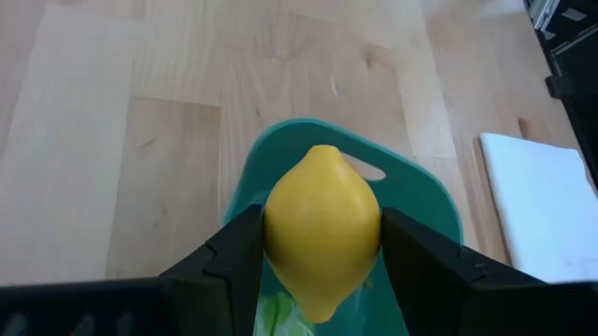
- is the yellow lemon over 7 cm wide
Yes or no?
- no
